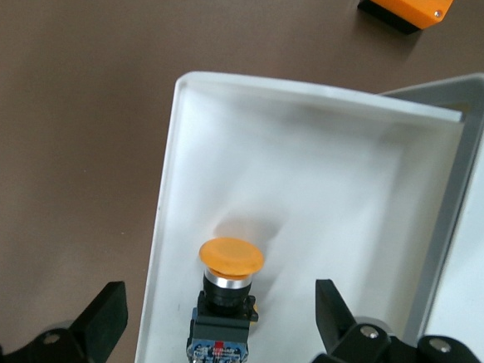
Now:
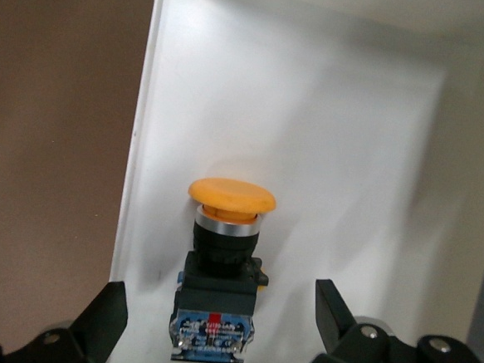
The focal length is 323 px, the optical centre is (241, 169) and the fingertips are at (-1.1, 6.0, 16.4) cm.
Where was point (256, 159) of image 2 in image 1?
[251, 221]
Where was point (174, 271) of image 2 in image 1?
[189, 305]
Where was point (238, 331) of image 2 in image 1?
[236, 353]
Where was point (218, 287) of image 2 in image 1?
[221, 323]
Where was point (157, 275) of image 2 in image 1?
[177, 307]
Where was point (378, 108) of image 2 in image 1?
[348, 179]
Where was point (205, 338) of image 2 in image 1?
[212, 358]
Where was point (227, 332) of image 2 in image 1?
[228, 354]
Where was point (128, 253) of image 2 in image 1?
[155, 292]
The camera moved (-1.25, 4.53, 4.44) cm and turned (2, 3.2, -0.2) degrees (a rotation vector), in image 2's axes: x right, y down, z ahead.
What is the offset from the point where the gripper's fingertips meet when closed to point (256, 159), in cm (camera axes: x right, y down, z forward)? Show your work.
In image 1: (251, 221)
Lens distortion: small
With the camera's turn undone = (251, 221) rotated by (-2, -3.2, 0.2) degrees = (233, 233)
Parallax in y = 233 - 159 = 74 px
Pixels from centre = 233 - 169 = 64 px
Depth = (focal length * move down - pixels from centre * move ahead) / parallax = (323 * 4.53 - 64 * 4.44) / 74 = (1463.19 - 284.16) / 74 = 1179.03 / 74 = 15.9 cm
Right of the camera = (x - centre x) * depth / focal length = (256 - 241) * 15.9 / 323 = 0.7 cm
Down from the camera = (y - centre y) * depth / focal length = (159 - 169) * 15.9 / 323 = -0.5 cm
Offset = (right, down, depth) - fingertips = (0.7, -0.5, 15.9) - (-1.1, 6.0, 16.4) = (1.8, -6.5, -0.5) cm
If I closed now, would that point be between the fingertips? no
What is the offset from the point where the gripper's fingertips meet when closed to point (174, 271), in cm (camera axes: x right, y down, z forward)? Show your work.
In image 1: (189, 305)
Lens distortion: small
With the camera's turn undone = (189, 305) rotated by (-2, -3.2, 0.2) degrees = (169, 320)
Parallax in y = 320 - 271 = 49 px
Pixels from centre = 320 - 169 = 151 px
Depth = (focal length * move down - pixels from centre * move ahead) / parallax = (323 * 4.53 - 151 * 4.44) / 49 = (1463.19 - 670.44) / 49 = 792.75 / 49 = 16.2 cm
Right of the camera = (x - centre x) * depth / focal length = (174 - 241) * 16.2 / 323 = -3.4 cm
Down from the camera = (y - centre y) * depth / focal length = (271 - 169) * 16.2 / 323 = 5.1 cm
Offset = (right, down, depth) - fingertips = (-3.4, 5.1, 16.2) - (-1.1, 6.0, 16.4) = (-2.3, -0.9, -0.2) cm
If I closed now, would that point be between the fingertips? maybe
